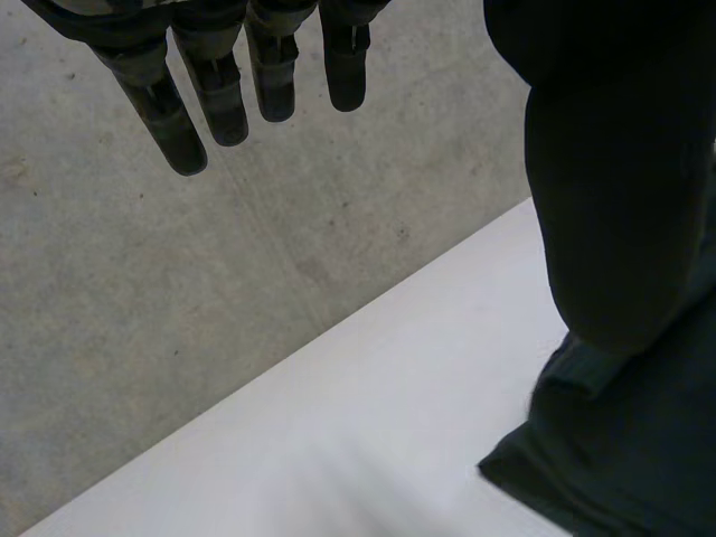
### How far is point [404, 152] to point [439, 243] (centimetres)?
about 18 cm

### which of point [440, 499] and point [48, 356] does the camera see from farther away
point [48, 356]

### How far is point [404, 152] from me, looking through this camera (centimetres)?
about 78 cm

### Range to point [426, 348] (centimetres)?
about 51 cm

